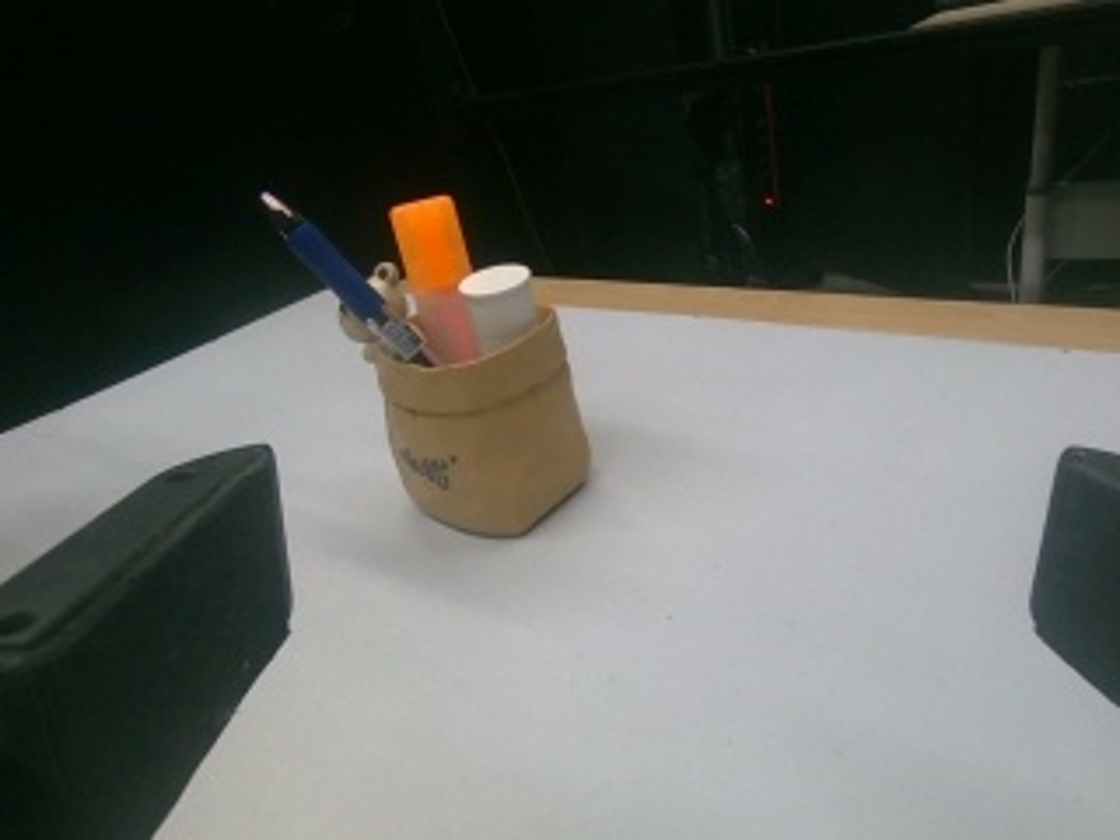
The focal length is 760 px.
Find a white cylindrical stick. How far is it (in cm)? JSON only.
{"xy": [491, 306], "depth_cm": 27.3}
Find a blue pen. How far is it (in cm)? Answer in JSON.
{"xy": [341, 278], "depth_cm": 27.1}
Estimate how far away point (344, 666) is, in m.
0.255
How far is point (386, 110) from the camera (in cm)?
137.4
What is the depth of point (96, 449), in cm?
47.4
